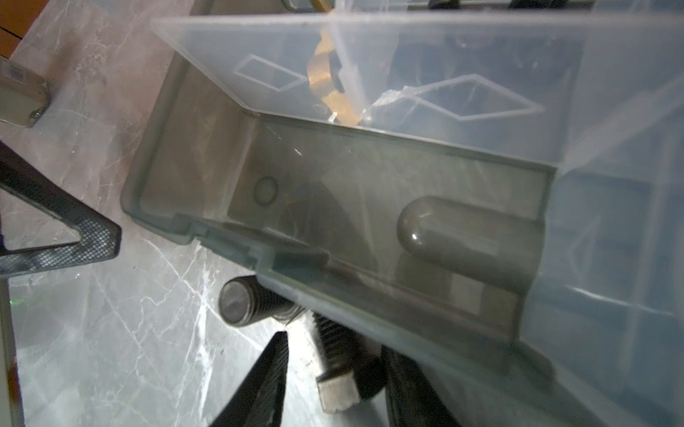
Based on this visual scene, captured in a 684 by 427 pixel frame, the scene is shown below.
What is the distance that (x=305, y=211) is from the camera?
0.394ft

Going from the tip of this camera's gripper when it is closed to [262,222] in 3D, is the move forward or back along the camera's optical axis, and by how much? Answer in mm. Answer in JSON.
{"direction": "forward", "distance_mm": 33}

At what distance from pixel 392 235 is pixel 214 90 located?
104mm

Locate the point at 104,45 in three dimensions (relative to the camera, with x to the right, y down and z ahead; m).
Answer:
(-0.214, -0.142, 0.223)

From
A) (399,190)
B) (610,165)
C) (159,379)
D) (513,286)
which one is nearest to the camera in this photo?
(610,165)

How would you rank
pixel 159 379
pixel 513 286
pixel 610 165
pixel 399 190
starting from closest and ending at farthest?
pixel 610 165 < pixel 513 286 < pixel 399 190 < pixel 159 379

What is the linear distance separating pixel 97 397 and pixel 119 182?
0.133m

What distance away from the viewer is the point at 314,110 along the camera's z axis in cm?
11.1

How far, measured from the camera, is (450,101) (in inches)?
2.86

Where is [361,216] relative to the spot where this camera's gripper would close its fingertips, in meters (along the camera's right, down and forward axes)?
(0.013, -0.046, 0.016)

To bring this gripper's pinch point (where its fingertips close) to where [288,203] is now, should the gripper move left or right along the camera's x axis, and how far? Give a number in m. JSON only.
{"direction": "left", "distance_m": 0.023}

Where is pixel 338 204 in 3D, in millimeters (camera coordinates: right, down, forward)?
(2, -1, 115)

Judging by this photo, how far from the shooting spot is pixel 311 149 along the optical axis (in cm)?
12.5

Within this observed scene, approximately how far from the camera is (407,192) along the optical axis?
0.105m

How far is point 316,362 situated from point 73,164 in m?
0.257

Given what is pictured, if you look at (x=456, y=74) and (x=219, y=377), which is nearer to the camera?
(x=456, y=74)

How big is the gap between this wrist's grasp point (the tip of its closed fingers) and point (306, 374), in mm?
26

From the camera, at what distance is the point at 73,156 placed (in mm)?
208

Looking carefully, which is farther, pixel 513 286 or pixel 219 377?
pixel 219 377

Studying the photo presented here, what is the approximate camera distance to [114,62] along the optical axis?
8.33 inches

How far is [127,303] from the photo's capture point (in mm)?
154

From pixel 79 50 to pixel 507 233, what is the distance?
0.386 metres

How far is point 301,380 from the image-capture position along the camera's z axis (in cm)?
10.7

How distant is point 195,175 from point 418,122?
0.103 meters

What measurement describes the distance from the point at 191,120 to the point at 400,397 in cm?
12.7

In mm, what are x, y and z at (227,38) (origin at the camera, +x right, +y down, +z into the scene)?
(-35, -52, 78)

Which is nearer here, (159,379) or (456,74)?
(456,74)
